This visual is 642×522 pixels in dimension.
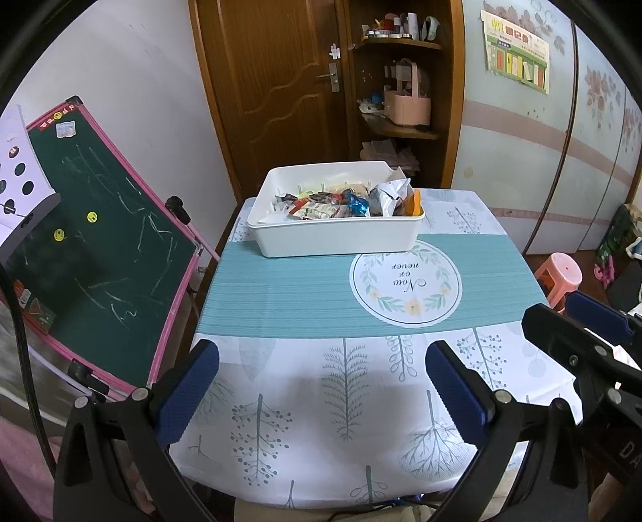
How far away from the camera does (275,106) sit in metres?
1.26

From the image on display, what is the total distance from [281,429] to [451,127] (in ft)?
3.52

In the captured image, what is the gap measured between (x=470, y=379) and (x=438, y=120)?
1.10 metres

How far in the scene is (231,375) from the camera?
31.7cm

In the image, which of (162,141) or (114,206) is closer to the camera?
(114,206)

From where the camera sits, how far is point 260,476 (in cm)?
21.8

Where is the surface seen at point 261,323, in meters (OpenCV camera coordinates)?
(-0.090, 0.081, 0.376)

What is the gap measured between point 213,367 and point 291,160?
1651 millimetres

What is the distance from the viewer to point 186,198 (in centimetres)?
110.5

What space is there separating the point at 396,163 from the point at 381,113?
0.965 feet

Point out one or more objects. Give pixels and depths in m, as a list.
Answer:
- white bin [337,241]: 0.432 m

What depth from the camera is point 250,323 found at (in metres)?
0.38

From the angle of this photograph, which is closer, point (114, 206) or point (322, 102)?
point (114, 206)

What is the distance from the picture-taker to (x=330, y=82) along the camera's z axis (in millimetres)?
1138

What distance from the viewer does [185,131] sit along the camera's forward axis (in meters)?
1.01

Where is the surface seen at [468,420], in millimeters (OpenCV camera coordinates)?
(52, 52, 64)

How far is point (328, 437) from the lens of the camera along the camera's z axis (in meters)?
0.25

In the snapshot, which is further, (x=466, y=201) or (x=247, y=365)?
(x=466, y=201)
